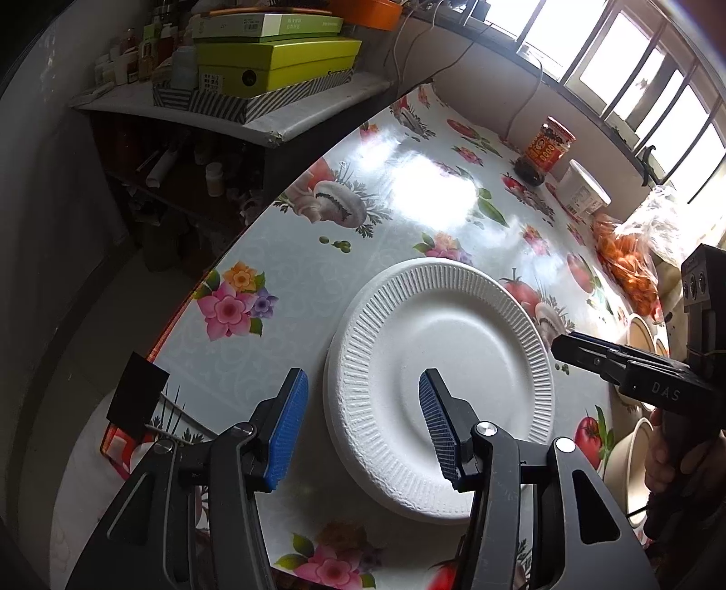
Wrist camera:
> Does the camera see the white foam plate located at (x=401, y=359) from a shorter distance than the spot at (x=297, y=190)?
yep
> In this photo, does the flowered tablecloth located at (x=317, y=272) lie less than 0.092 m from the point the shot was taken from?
nope
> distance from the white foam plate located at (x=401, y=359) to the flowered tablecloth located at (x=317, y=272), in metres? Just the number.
0.086
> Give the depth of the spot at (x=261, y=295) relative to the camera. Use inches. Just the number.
7.0
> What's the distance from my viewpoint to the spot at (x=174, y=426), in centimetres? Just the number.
12.3
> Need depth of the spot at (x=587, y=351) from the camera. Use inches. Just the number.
5.5
